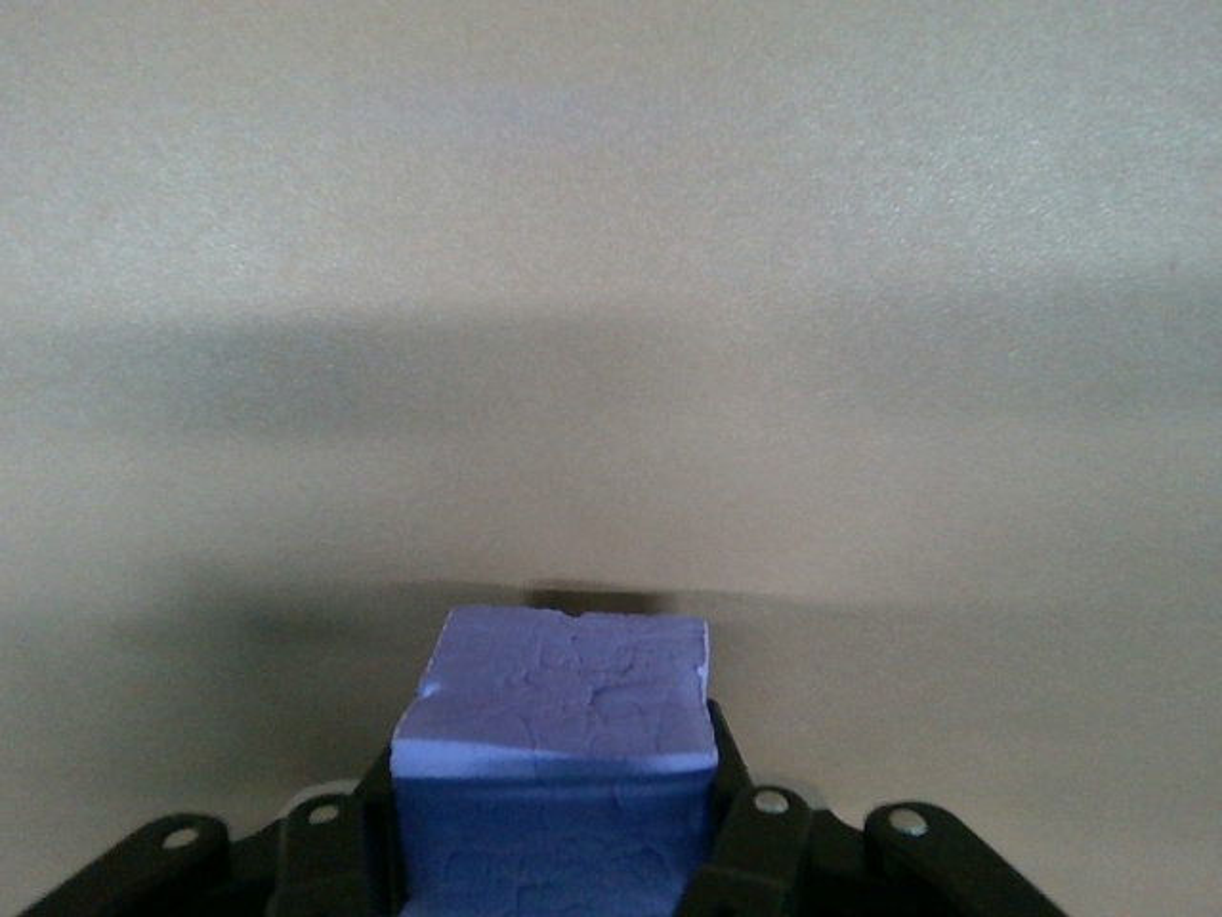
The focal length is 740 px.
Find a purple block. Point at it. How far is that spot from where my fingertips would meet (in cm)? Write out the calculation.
Where the fingertips would meet: pixel (566, 730), depth ≈ 16.4 cm
Purple block: pixel (554, 753), depth ≈ 11.9 cm
Ahead = object depth − fingertip depth = 11.9 − 16.4 = -4.5 cm
Right of the fingertips ≈ 0.1 cm
Down from the fingertips ≈ -1.3 cm
Straight-line distance = √(ahead² + right² + down²) = √((-4.5)² + 0.1² + (-1.3)²) = 4.7 cm
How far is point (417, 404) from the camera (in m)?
0.185
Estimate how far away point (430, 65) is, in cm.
16.6
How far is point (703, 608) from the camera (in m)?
0.194
